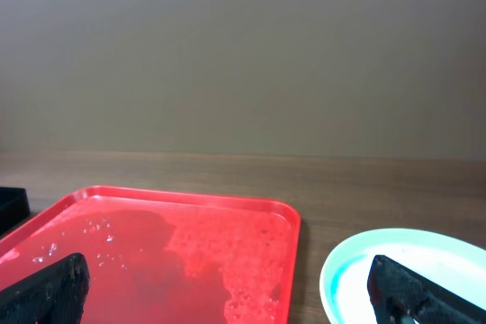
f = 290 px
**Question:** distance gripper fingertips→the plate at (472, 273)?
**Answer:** 33.6 cm

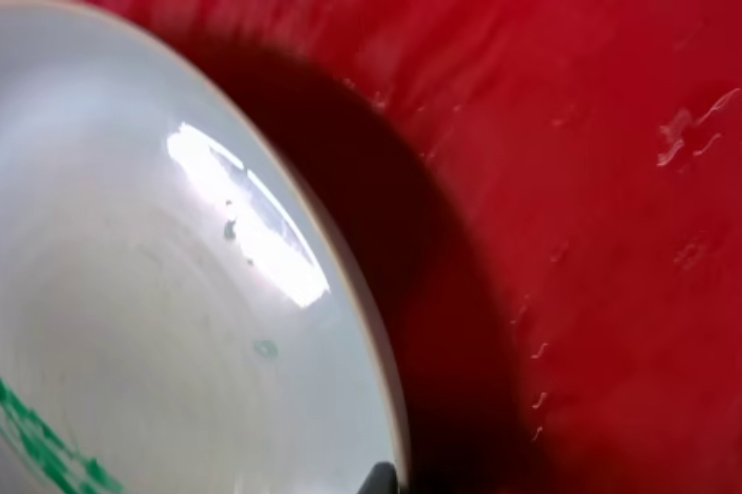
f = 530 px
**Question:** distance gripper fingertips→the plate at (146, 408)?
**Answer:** 6.9 cm

